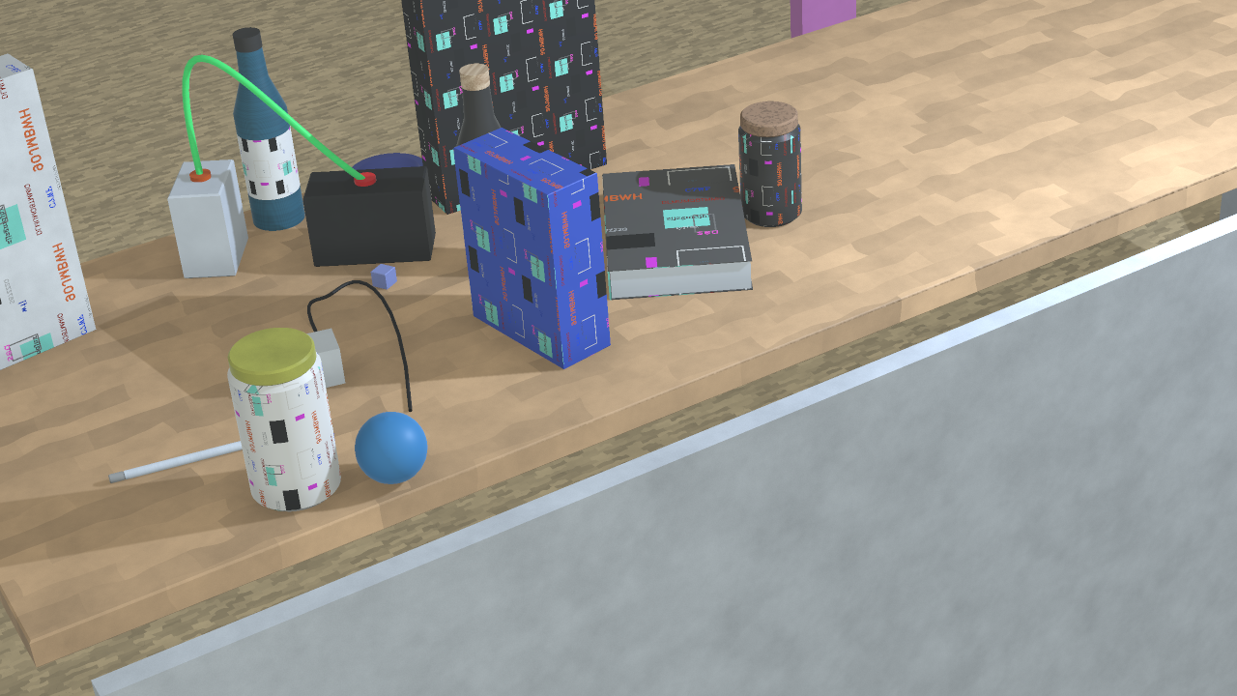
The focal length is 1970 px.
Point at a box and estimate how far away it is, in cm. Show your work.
Location: (533, 246)
Edge pixels: (522, 138), (549, 359)
Size in the image = sqrt((549 - 522)^2 + (359 - 138)^2) = 223 px
Real size: about 22.2 cm
Depth = focal length * real size / size in the image = 1970 * 22.2 / 223 = 196.1 cm
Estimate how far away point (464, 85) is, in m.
2.029
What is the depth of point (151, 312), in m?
2.112
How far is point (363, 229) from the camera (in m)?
2.146
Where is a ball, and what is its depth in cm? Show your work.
Location: (390, 448)
Edge pixels: (355, 448), (427, 448)
Size in the image = 427 - 355 = 72 px
Real size: about 6.5 cm
Depth = focal length * real size / size in the image = 1970 * 6.5 / 72 = 177.8 cm
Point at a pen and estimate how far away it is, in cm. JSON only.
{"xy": [175, 462], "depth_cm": 186.0}
